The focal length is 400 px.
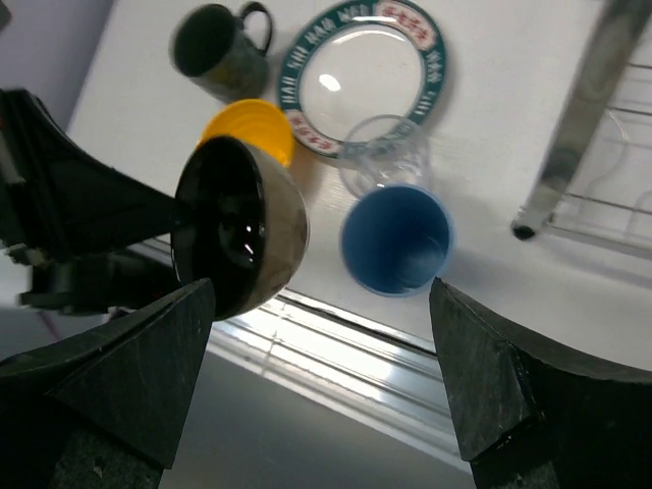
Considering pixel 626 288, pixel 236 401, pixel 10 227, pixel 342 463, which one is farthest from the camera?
pixel 236 401

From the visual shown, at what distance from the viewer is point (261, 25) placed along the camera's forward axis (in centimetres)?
52.6

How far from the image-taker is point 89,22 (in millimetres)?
652

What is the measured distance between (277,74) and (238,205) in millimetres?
293

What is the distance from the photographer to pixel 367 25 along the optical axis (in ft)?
1.550

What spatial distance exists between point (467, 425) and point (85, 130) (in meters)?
0.708

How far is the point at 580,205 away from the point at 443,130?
0.154 metres

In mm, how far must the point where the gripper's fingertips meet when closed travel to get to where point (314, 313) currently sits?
307

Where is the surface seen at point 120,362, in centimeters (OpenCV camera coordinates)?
(-4.7, 2.6, 8.7)

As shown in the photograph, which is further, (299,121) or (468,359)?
(299,121)

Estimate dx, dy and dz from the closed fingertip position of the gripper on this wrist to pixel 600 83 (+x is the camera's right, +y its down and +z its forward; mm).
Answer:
(136, -97, 46)

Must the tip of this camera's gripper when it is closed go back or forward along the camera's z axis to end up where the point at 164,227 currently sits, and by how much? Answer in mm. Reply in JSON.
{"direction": "forward", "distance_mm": 124}

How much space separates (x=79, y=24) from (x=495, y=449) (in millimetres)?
815

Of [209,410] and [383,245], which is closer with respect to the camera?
[383,245]

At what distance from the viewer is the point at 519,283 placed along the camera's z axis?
0.385 meters

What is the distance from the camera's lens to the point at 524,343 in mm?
87

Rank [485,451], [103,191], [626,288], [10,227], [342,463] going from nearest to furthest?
[485,451] → [10,227] → [103,191] → [626,288] → [342,463]

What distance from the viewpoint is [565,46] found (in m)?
0.403

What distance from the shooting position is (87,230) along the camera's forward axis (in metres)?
0.248

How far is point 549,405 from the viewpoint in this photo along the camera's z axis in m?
0.067

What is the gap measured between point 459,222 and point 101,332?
36.9cm

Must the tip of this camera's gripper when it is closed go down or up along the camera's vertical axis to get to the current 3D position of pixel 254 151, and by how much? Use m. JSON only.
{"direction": "up", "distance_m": 0.070}

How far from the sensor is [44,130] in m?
0.228

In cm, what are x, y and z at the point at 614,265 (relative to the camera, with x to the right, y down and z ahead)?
(25.5, 2.1, 36.1)

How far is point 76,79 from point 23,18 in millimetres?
101

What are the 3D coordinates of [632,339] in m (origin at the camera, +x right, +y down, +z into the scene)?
(0.262, 0.086, 0.348)

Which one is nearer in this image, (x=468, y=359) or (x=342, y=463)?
(x=468, y=359)
